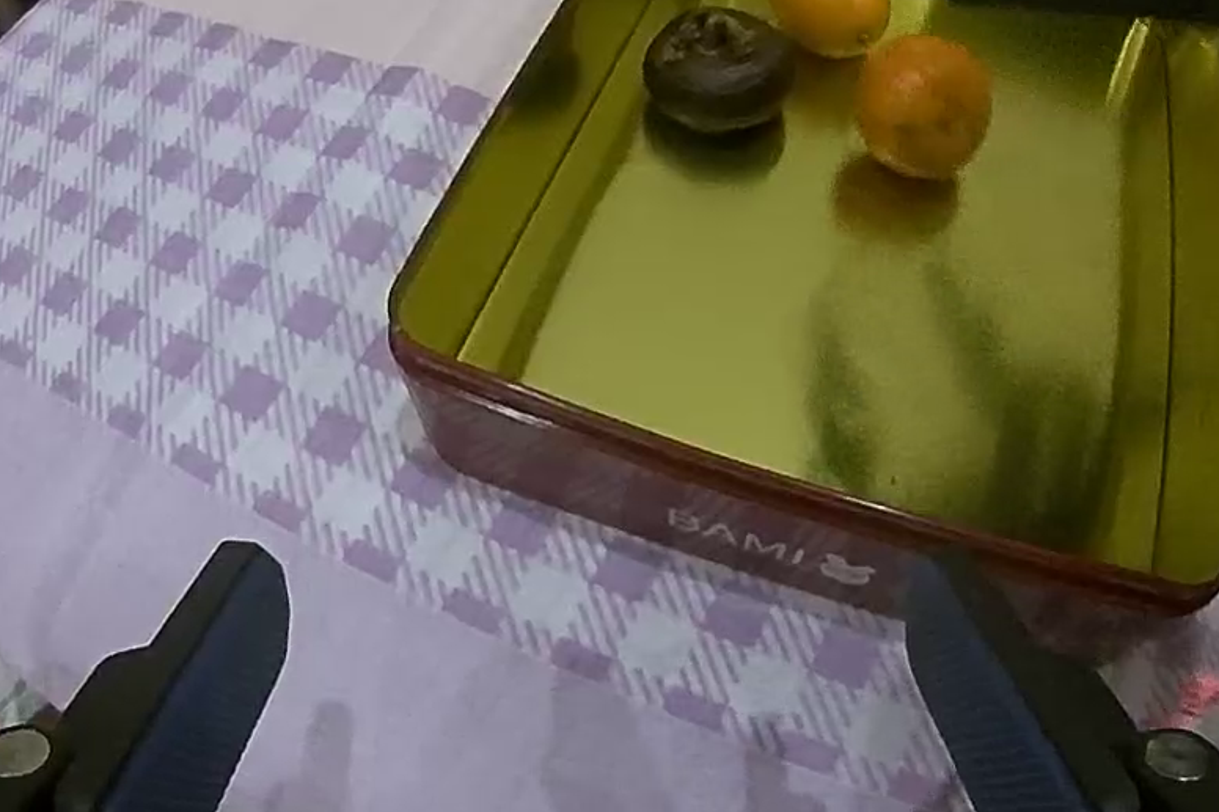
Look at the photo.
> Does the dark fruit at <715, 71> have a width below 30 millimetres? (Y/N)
N
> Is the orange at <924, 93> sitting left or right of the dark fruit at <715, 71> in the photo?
Right
